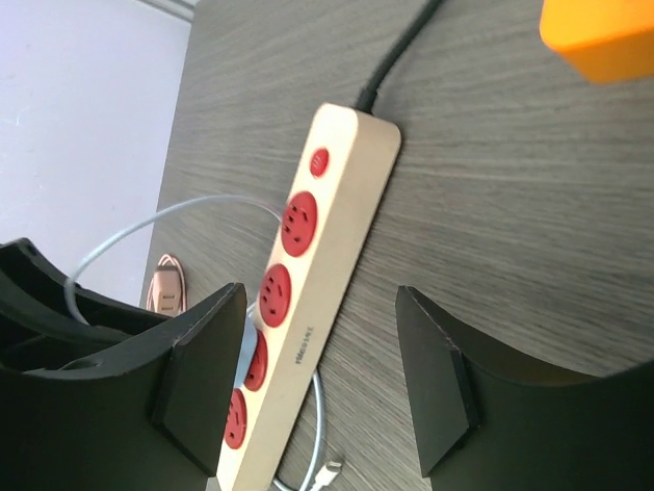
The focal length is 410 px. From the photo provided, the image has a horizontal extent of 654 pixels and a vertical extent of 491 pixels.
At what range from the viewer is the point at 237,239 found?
368mm

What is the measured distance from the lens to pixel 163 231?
0.58 meters

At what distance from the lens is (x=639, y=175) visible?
12.6 cm

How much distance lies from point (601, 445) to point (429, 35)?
0.681ft

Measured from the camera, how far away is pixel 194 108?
0.53m

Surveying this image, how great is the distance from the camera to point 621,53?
0.387ft

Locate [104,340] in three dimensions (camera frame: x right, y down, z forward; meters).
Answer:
(-0.105, 0.045, 0.190)

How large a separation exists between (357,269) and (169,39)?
0.59m

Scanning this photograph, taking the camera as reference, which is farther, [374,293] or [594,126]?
[374,293]

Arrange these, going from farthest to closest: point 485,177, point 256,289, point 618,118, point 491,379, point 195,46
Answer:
point 195,46, point 256,289, point 485,177, point 618,118, point 491,379

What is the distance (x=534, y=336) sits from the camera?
146 millimetres

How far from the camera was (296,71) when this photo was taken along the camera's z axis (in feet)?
1.04

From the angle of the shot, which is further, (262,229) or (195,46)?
(195,46)

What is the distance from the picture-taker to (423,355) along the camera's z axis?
10.8 centimetres

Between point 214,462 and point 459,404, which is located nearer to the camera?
point 459,404

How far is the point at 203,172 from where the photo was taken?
467 mm

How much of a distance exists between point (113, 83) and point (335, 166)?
0.56 metres

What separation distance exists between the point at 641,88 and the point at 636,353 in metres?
0.08

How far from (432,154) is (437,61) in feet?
0.15

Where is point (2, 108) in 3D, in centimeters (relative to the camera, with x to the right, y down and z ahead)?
(-44.0, -18.5, 54.6)

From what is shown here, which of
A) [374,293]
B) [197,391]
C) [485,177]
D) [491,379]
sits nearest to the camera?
[491,379]

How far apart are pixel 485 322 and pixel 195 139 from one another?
0.45m

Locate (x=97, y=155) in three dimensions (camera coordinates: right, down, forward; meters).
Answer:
(-0.351, -0.138, 0.618)
